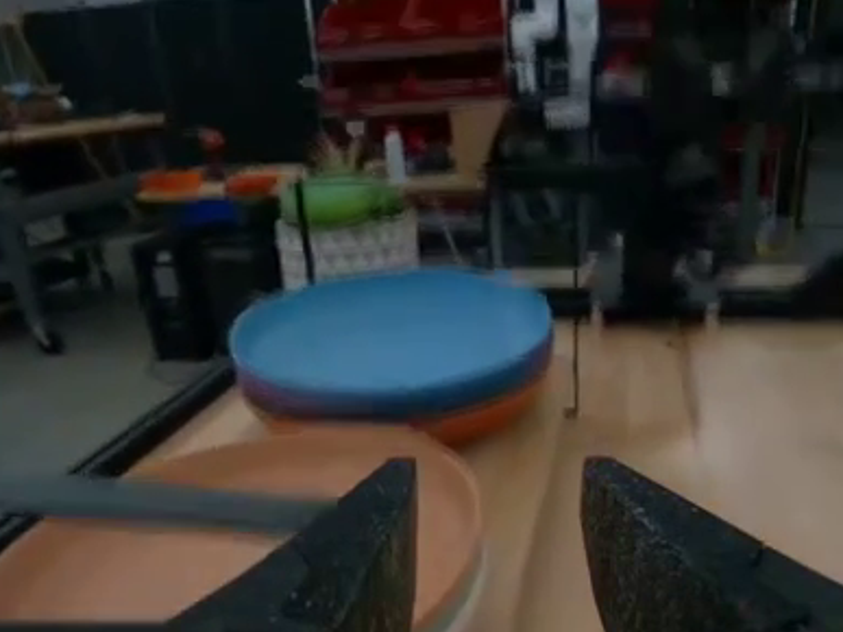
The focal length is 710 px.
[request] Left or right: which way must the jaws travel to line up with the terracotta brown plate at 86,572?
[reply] left
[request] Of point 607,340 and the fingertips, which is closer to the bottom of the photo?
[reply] the fingertips
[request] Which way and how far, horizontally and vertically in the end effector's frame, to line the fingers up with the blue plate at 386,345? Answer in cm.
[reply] 5.2 centimeters to the left, 8.8 centimeters down
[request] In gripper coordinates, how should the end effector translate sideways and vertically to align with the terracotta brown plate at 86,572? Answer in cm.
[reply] 16.4 centimeters to the left, 12.5 centimeters down
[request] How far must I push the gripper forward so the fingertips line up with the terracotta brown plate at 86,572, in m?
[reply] approximately 0.153 meters
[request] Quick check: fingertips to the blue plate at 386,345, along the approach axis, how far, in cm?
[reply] approximately 35.1 centimeters
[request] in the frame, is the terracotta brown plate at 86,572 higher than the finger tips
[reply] no
